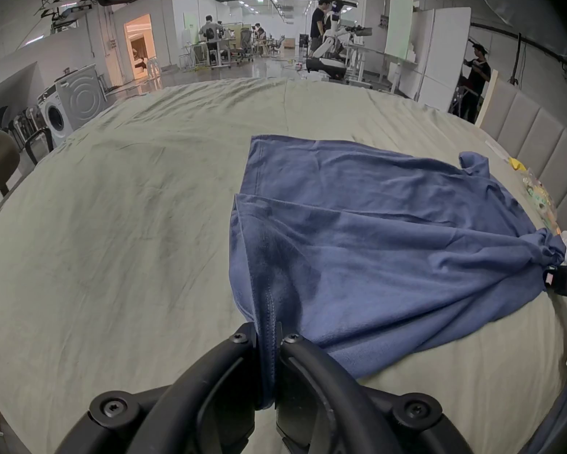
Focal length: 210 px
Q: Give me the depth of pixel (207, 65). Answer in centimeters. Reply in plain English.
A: By my estimate, pixel (207, 65) is 404.3 cm from the camera.
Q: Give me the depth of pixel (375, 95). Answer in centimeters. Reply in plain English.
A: The z-distance from the camera to pixel (375, 95) is 64.4 cm.
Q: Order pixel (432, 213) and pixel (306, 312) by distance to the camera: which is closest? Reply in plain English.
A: Out of pixel (432, 213) and pixel (306, 312), closest to the camera is pixel (306, 312).
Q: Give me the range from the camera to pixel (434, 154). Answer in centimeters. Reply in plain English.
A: In this image, the depth of pixel (434, 154) is roughly 36.3 cm.
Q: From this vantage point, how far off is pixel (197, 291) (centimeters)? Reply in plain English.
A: Measured from the camera, pixel (197, 291) is 15.6 cm away.
